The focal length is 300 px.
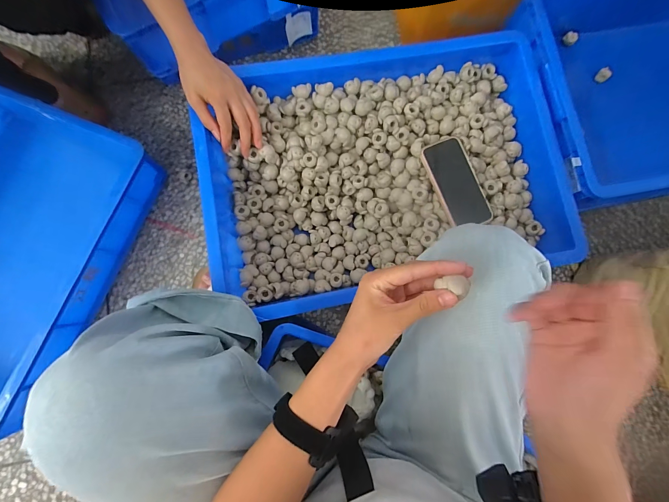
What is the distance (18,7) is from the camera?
43.6 centimetres

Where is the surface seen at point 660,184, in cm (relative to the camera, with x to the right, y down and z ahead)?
(73.9, -15.0, 67.2)

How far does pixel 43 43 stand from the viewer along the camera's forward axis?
70.0cm

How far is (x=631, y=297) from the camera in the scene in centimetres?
20.5

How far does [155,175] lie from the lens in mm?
629

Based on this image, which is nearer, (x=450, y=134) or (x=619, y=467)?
(x=619, y=467)

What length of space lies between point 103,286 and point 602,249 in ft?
3.643

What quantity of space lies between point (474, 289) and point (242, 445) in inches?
11.37

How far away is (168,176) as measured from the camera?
67.5cm

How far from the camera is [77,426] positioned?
209 millimetres

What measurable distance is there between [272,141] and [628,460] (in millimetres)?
1015

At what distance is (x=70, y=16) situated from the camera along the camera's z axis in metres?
0.534

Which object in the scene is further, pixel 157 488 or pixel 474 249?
pixel 474 249

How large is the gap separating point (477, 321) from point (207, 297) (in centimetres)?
33.2

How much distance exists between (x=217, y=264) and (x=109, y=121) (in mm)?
490

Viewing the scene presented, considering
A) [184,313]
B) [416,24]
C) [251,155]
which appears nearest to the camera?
[184,313]

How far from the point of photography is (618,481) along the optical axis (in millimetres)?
209

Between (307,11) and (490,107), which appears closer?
(490,107)

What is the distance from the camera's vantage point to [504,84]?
55.4cm

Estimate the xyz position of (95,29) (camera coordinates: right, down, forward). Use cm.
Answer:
(-48.5, -44.9, 60.1)

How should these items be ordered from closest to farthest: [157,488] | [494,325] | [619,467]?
[619,467]
[157,488]
[494,325]

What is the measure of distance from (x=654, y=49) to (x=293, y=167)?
94.1 cm

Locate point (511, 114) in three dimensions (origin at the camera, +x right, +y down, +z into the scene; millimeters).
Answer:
(331, -255, 555)
